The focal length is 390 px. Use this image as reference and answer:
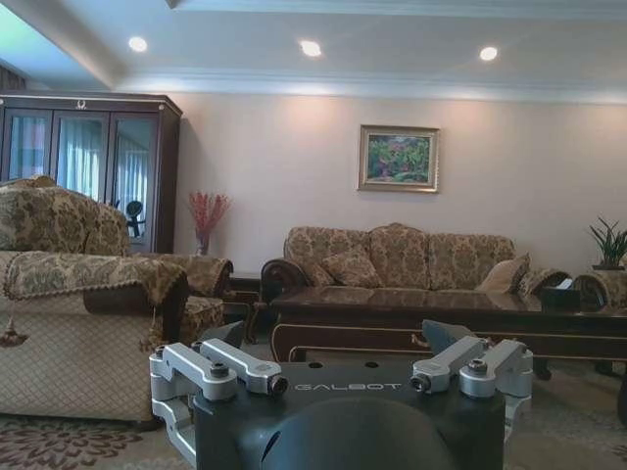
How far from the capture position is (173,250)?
3.54 meters

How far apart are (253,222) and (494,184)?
2.38m

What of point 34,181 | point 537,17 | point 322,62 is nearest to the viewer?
point 34,181

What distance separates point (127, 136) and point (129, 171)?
0.32 metres

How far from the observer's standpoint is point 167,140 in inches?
139.26

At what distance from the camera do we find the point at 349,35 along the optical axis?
3.15 meters

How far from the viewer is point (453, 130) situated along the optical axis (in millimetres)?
3787

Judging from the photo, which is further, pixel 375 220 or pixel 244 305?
pixel 375 220

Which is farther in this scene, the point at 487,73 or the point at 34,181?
the point at 487,73

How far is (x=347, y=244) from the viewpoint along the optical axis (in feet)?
11.30

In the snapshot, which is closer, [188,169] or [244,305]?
[244,305]

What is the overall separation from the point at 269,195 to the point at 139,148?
1244 millimetres

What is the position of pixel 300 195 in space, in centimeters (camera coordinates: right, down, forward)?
(-14.0, -44.2, 378.6)

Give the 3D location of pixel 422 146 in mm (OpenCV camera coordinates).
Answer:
(1058, -922, 3771)

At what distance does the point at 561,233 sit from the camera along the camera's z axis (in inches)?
146.42

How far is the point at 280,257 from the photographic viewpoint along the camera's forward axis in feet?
12.21

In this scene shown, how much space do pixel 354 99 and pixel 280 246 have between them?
1.63 m

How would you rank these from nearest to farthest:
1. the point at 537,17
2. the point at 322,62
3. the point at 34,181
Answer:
1. the point at 34,181
2. the point at 537,17
3. the point at 322,62

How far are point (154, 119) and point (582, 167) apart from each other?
160.60 inches

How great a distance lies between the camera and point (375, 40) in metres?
3.20

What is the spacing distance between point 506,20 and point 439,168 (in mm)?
1337

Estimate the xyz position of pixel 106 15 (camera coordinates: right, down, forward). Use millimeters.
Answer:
(-1630, -1766, 2994)

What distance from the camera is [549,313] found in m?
1.63
